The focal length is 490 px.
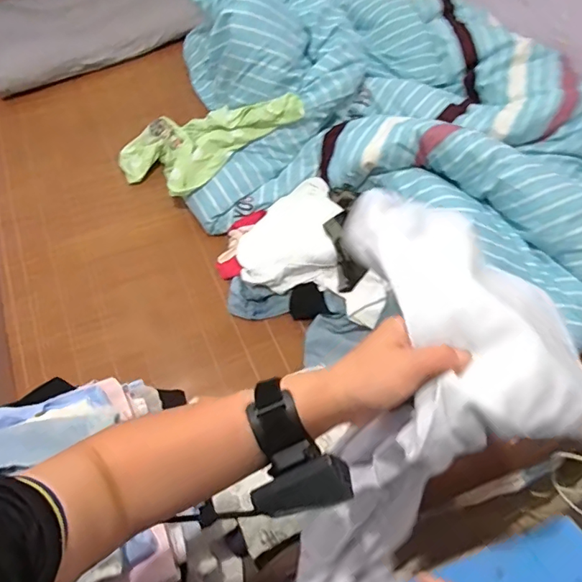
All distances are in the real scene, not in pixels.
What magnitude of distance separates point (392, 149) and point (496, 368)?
814 millimetres

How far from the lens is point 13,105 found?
1383 millimetres

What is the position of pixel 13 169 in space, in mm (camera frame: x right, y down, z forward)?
(-727, -317, 1236)

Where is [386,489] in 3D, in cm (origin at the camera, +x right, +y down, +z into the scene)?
(9.0, 18.8, 47.9)

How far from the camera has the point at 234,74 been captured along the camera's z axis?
1130 mm

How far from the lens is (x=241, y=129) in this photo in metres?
1.150

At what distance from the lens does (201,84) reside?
1.419 meters

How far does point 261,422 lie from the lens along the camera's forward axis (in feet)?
1.171

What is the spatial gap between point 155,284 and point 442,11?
1.112 metres

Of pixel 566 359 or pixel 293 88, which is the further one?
pixel 293 88

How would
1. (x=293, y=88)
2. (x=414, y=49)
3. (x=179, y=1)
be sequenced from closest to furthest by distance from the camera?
(x=293, y=88) < (x=414, y=49) < (x=179, y=1)

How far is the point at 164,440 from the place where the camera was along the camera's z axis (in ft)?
1.170

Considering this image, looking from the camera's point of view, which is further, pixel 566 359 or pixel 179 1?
pixel 179 1

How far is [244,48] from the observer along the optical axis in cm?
108.4

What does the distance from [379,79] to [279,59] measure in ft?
0.892

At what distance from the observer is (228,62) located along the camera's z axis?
1.122 m

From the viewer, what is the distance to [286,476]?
359 mm

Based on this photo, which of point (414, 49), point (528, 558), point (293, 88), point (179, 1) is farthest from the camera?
point (179, 1)

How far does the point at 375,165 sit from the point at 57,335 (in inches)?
30.95

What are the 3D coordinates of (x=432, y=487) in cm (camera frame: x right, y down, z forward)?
(27.3, 38.0, 97.9)

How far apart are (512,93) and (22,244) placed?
1251 millimetres

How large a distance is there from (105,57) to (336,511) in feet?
4.962
